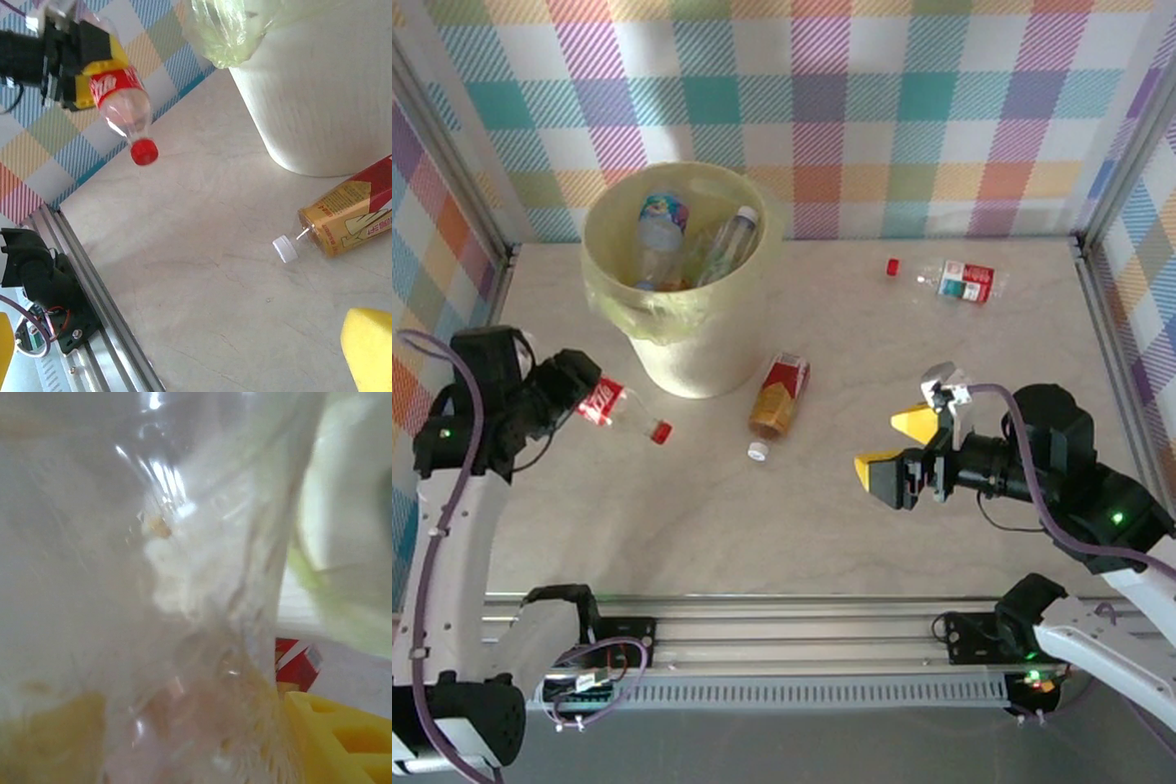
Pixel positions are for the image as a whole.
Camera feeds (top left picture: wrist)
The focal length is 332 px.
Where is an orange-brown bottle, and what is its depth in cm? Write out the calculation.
Location: (364, 215)
Opposite edges: (343, 181), (371, 238)
Size in pixels = √((371 − 343)² + (238 − 181)²) = 64 px
Actual size ≈ 6.9 cm
Depth = focal length × actual size / size in pixels = 332 × 6.9 / 64 = 35.8 cm
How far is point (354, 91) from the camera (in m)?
0.350
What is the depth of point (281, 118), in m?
0.416
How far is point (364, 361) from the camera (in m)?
0.084
